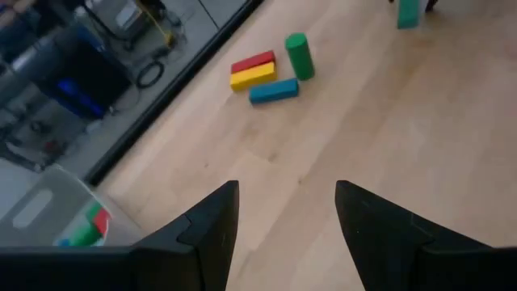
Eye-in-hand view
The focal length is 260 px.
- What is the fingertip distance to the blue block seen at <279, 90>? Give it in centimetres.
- 28.5 cm
